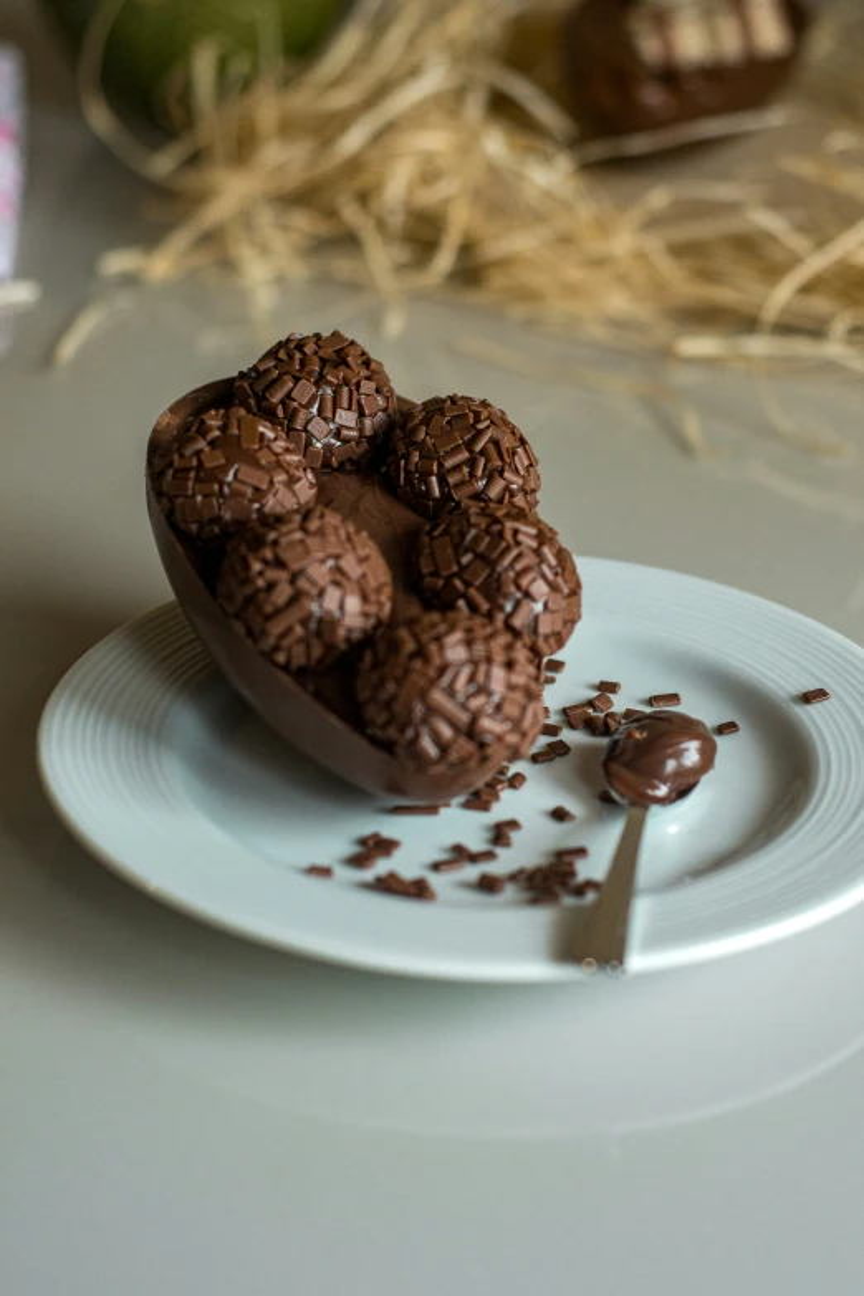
Query: depth of the brigadeiro ball located at <451, 692>
(in centimetres)
Result: 45.3 cm
Query: What distance is the chocolate dessert arrangement located at <366, 563> from the camera at, in centimetres?
Result: 47.2 cm
Query: How far does the camera sit from the metal spoon located at <613, 902>, in centimetres?
Result: 44.2 cm
Query: How far is the spot at <782, 553> from where the picture was taken, in centimetres?
Result: 65.0 cm
Query: For this image, determine the depth of the melted chocolate on spoon located at <657, 758>. (in centimetres)
Result: 48.8 cm
Query: So how far away from us is the chocolate egg shell located at <267, 681> in this picture, in centimetres?
Result: 46.7 cm
